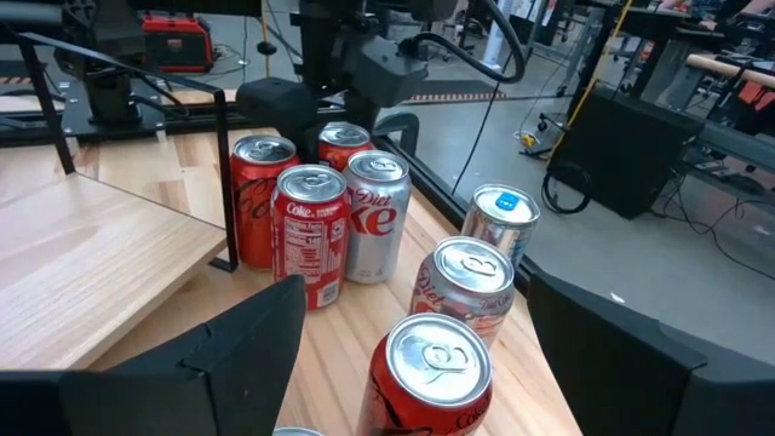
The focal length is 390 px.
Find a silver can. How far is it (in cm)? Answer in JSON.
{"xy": [378, 170], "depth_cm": 34.2}
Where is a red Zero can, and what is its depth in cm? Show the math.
Location: (429, 385)
Edges: (368, 374), (491, 374)
Size in the image = 491 - 368 = 123 px
True size ~ 6.1 cm
Distance = focal length * true size / size in the image = 390 * 6.1 / 123 = 19.3 cm
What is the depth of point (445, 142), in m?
2.665
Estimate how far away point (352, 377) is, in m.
0.313
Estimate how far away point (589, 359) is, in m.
0.080
